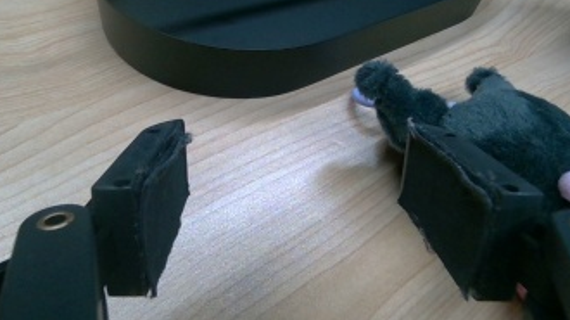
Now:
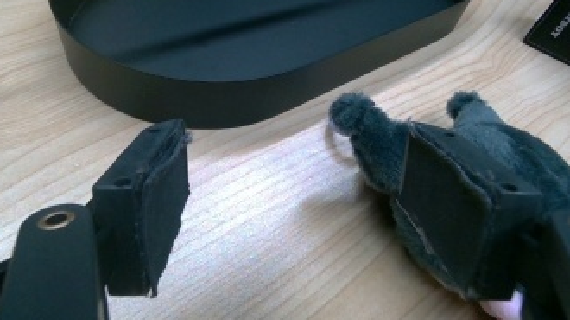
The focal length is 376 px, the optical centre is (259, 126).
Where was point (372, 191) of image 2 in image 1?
[394, 153]
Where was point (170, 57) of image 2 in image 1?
[200, 33]
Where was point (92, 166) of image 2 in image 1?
[131, 127]
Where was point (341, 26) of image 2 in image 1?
[362, 9]
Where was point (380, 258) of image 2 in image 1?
[402, 217]
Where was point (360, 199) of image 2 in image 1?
[382, 164]
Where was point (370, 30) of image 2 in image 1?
[390, 13]
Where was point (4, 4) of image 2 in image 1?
out of view
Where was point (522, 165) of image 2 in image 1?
[539, 123]
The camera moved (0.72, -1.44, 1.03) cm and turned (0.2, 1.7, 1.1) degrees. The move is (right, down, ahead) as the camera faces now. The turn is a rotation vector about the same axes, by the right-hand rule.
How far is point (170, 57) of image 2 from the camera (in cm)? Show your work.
In image 1: (200, 33)
Lens distortion: small
Corrected for the turn = (200, 33) rotated by (-0.2, -1.7, -1.1) degrees = (187, 35)
Disparity in y = 35 − 57 = -22 px
Pixels from centre = 35 − 126 = -91 px
Depth = (focal length × move down − pixels from centre × move ahead) / disparity = (376 × (-1.44) − (-91) × 1.03) / (-22) = (-541.44 − (-93.73)) / (-22) = -447.71 / (-22) = 20.4 cm
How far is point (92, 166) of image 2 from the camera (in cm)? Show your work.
In image 1: (131, 127)
Lens distortion: small
Corrected for the turn = (131, 127) rotated by (-0.2, -1.7, -1.1) degrees = (118, 131)
Disparity in y = 131 − 166 = -35 px
Pixels from centre = 131 − 126 = 5 px
Depth = (focal length × move down − pixels from centre × move ahead) / disparity = (376 × (-1.44) − 5 × 1.03) / (-35) = (-541.44 − 5.15) / (-35) = -546.59 / (-35) = 15.6 cm
